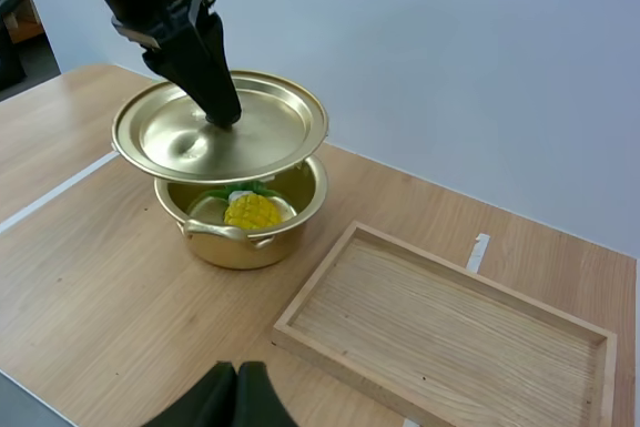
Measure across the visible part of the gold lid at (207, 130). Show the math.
Physical size ≈ 17.1 cm
Opposite edges: (115, 146), (324, 111)
Size in pixels = √((324 − 115)² + (146 − 111)²) = 212 px
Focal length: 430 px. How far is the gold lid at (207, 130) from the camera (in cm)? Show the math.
Depth = focal length × physical size ÷ size in pixels = 430 × 17.1 ÷ 212 = 34.7 cm
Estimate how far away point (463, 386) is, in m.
0.350
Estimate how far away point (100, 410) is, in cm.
32.7
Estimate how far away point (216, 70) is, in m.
0.290
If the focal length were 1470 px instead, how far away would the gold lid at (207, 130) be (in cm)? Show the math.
Depth = focal length × physical size ÷ size in pixels = 1470 × 17.1 ÷ 212 = 118.6 cm
